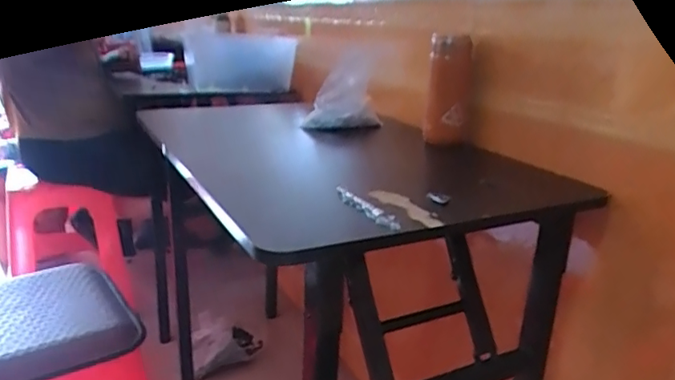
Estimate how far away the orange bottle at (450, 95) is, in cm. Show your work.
Edge pixels: (454, 34), (444, 144)
True size ≈ 19.5 cm
Size in the image = sqrt((454 - 444)^2 + (144 - 34)^2) = 110 px
Focal length ≈ 550 px
Distance = focal length * true size / size in the image = 550 * 19.5 / 110 = 97.5 cm
